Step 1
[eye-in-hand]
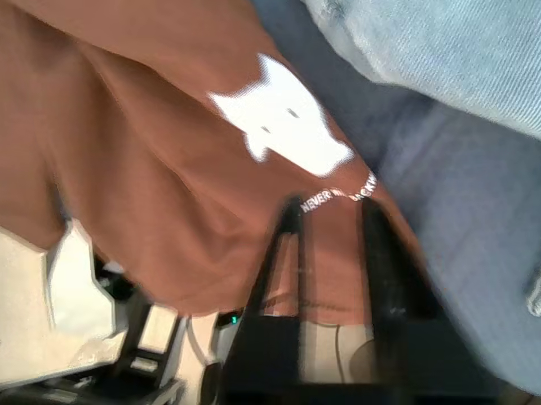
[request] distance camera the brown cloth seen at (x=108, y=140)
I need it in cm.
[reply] I'd say 20.2 cm.
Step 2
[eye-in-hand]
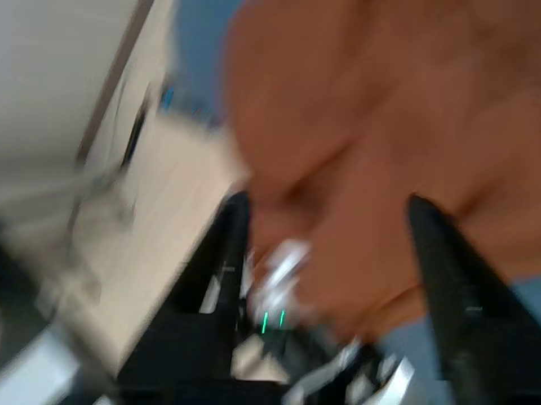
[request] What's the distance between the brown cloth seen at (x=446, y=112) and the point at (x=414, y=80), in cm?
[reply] Roughly 2.6 cm.
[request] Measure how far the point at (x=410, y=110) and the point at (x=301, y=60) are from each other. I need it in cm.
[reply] Around 7.8 cm.
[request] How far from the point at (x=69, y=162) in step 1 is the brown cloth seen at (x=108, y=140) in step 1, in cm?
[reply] Best guess: 2.4 cm.
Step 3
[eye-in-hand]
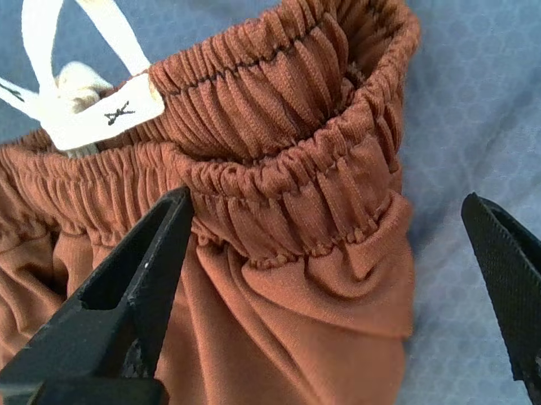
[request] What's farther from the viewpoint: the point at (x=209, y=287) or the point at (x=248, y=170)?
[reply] The point at (x=209, y=287) is deeper.
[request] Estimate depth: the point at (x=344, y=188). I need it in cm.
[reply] 10.6 cm or so.
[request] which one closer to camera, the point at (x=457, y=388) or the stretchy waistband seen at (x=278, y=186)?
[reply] That would be the stretchy waistband seen at (x=278, y=186).
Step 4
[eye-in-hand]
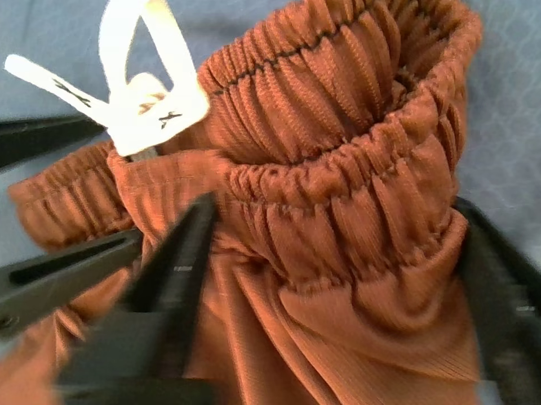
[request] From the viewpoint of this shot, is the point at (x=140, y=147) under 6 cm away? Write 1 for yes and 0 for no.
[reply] 0
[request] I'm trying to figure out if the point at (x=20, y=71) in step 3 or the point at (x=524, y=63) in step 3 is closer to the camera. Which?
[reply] The point at (x=524, y=63) in step 3, it seems.
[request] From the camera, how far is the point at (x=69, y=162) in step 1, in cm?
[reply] It's 20.2 cm away.
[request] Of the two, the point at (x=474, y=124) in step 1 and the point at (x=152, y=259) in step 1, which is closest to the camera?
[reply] The point at (x=474, y=124) in step 1, it seems.
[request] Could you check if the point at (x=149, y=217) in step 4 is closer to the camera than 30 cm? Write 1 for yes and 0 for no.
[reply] 1
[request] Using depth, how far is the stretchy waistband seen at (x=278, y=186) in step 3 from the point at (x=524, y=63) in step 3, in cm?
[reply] Estimated: 9.7 cm.
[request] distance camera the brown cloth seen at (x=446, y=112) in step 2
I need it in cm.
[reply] The depth is 18.4 cm.
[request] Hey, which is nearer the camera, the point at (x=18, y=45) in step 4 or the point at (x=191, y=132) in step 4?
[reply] The point at (x=191, y=132) in step 4 sits closer.
